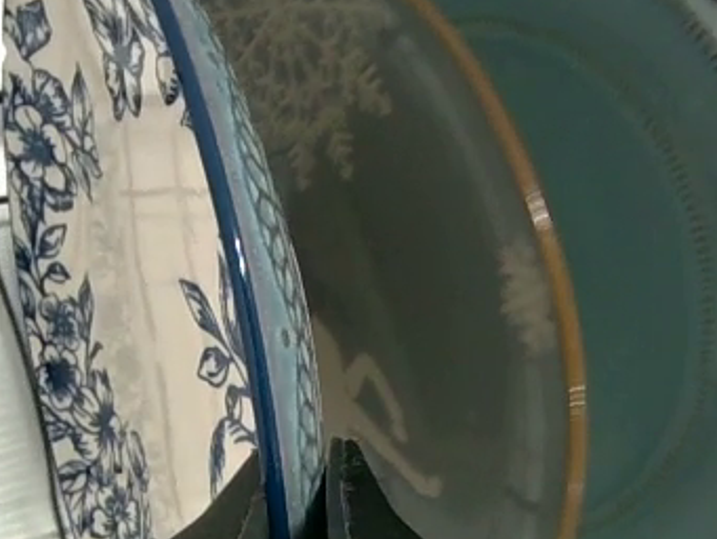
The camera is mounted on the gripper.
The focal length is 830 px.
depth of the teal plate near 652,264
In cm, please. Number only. 21.8
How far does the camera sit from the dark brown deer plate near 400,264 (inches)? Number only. 7.7
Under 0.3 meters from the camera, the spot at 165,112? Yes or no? Yes.
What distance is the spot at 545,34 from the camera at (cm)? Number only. 23.1
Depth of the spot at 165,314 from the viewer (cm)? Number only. 18.9
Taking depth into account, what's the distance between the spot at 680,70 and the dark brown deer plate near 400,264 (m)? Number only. 0.081
